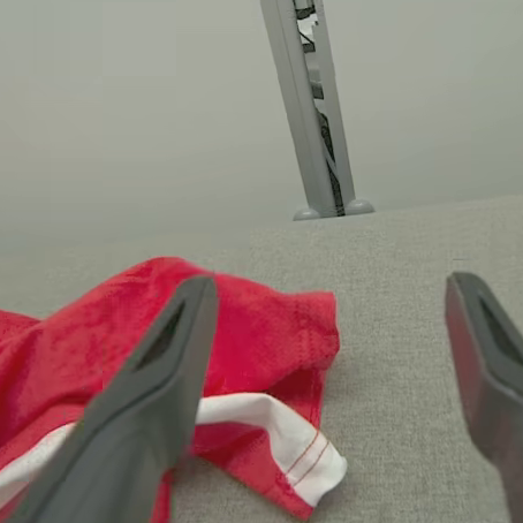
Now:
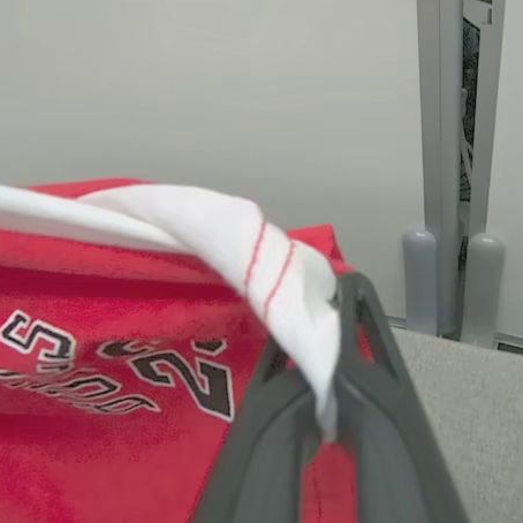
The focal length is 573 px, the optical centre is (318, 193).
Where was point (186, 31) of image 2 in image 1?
[89, 60]
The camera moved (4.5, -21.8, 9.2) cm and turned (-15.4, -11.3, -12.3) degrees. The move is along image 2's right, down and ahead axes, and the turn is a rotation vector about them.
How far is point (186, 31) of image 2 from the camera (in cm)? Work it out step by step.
Match in image 1: (89, 60)
Lens distortion: small
Corrected for the turn = (89, 60) rotated by (15.4, 11.3, 12.3) degrees = (245, -143)
Disparity in y = -143 − 31 = -174 px
Pixels from centre = -143 − 193 = -336 px
Depth = (focal length × move down − pixels from centre × move ahead) ÷ disparity = (573 × (-21.8) − (-336) × 9.2) ÷ (-174) = (-12491.4 − (-3091.2)) ÷ (-174) = -9400.2 ÷ (-174) = 54.0 cm
